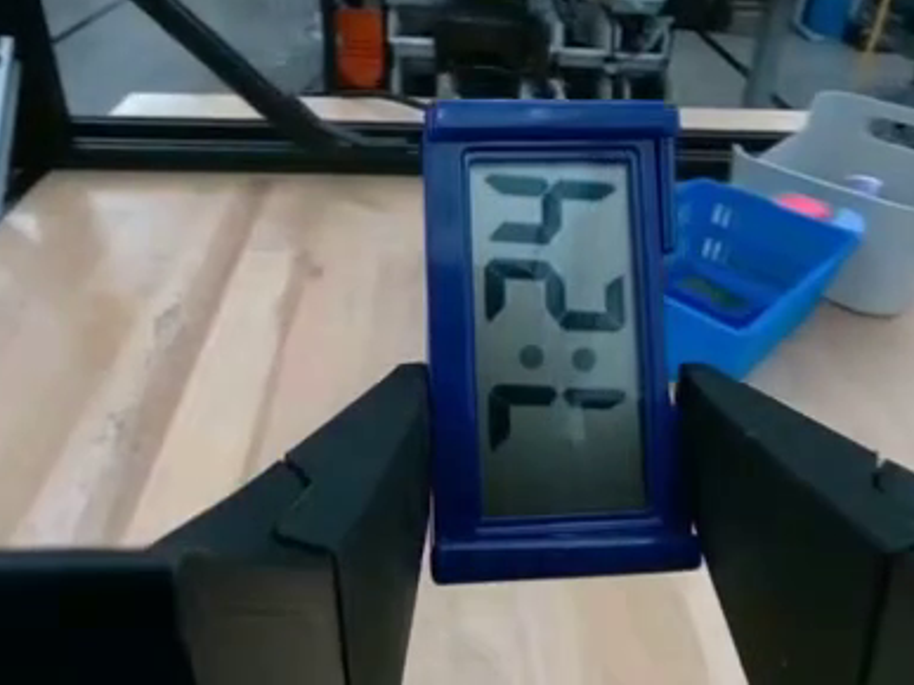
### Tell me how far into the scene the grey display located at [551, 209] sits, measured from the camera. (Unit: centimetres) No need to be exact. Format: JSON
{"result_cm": 10}

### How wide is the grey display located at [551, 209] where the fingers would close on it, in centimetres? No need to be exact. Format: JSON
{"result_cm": 2}

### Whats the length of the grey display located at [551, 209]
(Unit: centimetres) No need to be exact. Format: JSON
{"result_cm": 4}

